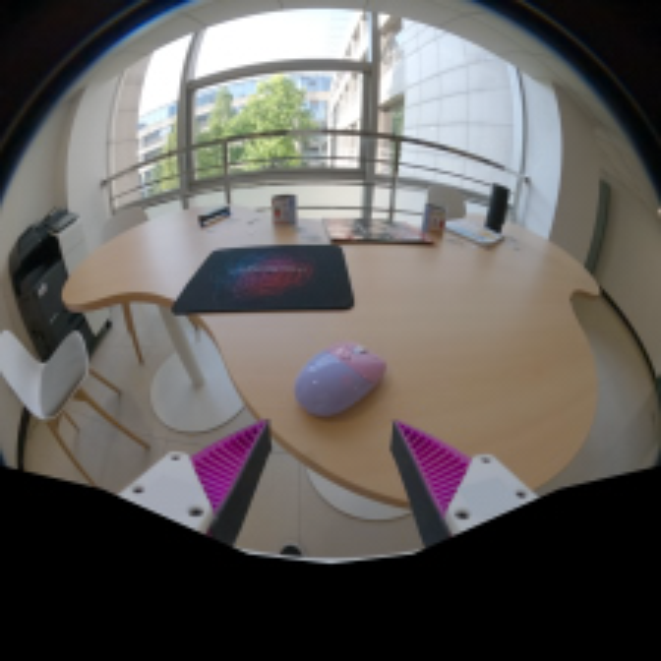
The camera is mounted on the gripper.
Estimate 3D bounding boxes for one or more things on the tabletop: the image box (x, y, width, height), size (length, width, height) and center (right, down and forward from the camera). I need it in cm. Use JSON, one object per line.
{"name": "purple computer mouse", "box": [295, 342, 92, 74], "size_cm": [8.4, 5.7, 3.7], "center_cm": [0.9, 5.1, 25.0]}

